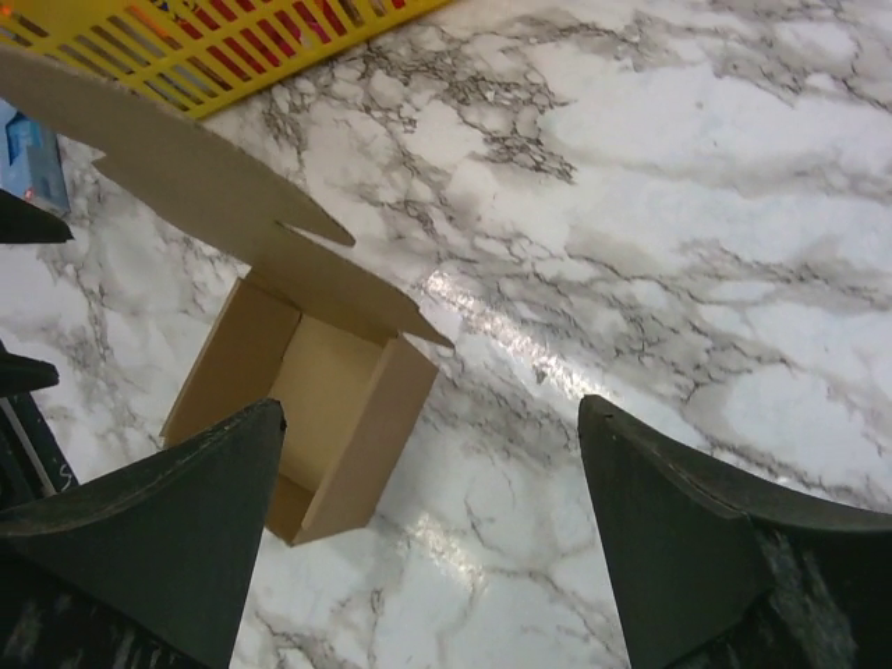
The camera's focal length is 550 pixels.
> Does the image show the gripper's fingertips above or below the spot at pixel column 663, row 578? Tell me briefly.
In the image, the gripper's fingertips are above the spot at pixel column 663, row 578.
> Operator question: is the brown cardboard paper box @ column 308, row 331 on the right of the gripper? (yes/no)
No.
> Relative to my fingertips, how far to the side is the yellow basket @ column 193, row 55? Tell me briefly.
Approximately 17.5 centimeters to the left.
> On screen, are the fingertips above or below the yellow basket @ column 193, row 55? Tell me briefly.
In the image, the fingertips are below the yellow basket @ column 193, row 55.
